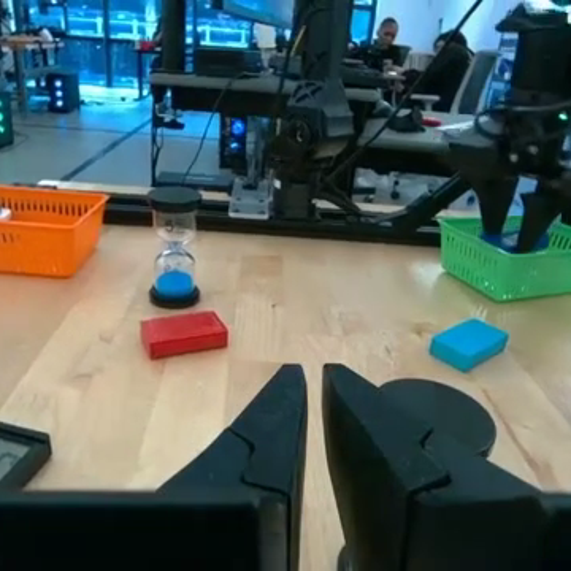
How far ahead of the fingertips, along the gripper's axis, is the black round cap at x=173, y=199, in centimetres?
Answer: About 33 centimetres, forward only.
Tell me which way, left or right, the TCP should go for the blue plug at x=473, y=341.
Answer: Going by the photo, right.
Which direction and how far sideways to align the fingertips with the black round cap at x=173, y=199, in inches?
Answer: Should be 3 inches left.
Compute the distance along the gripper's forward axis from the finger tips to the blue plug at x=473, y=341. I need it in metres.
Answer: Close to 0.27 metres.
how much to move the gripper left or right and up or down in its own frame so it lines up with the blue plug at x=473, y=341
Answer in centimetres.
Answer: Move the gripper 16 centimetres right and 12 centimetres down.
